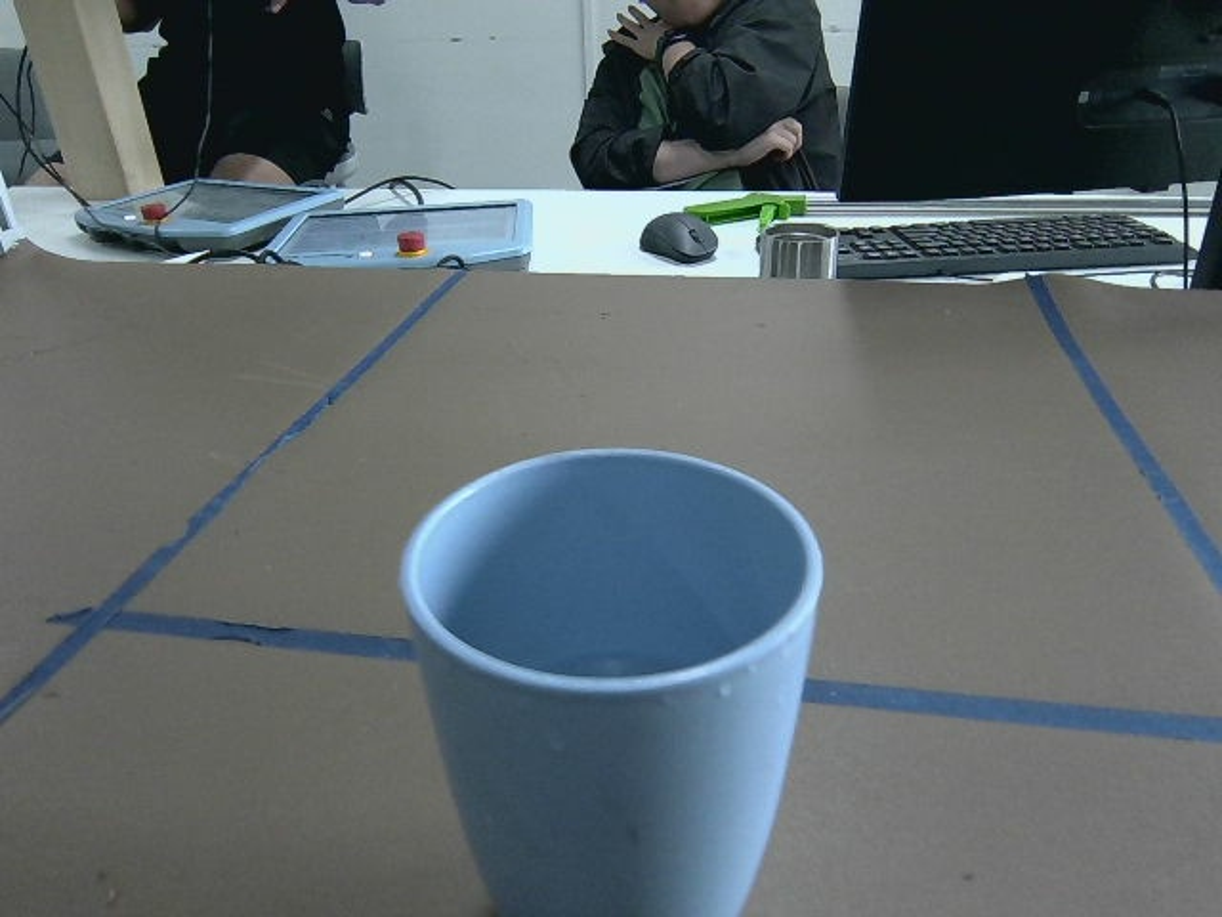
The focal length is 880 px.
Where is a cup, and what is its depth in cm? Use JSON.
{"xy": [613, 600], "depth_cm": 21.1}
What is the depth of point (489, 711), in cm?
14.7
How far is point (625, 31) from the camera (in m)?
1.490
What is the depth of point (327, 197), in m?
1.163
